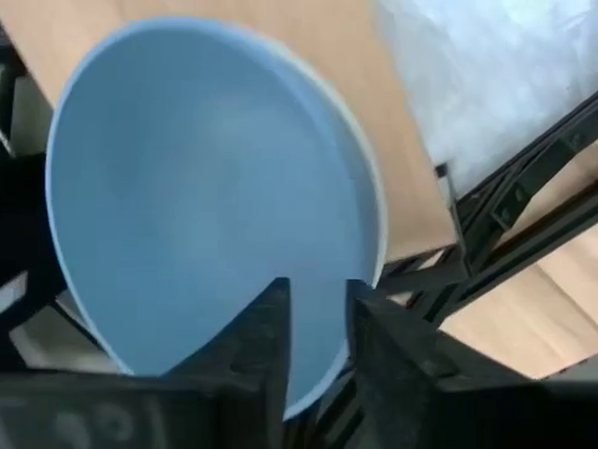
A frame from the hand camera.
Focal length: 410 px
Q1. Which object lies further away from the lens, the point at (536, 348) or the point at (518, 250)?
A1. The point at (536, 348) lies farther out.

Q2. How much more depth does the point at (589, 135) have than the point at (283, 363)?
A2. It's 9.1 in deeper.

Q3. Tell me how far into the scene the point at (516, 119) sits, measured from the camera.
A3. Estimated at 12.7 in.

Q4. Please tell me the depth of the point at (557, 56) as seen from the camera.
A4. Close to 11.8 in.

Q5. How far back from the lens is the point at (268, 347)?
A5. Looks like 2.6 in.

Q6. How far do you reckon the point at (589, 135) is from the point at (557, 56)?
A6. Estimated: 2.4 in.

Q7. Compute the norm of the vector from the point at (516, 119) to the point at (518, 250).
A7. Best guess: 4.1 in.

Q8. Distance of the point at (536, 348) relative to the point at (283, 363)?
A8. That's roughly 16.0 in.

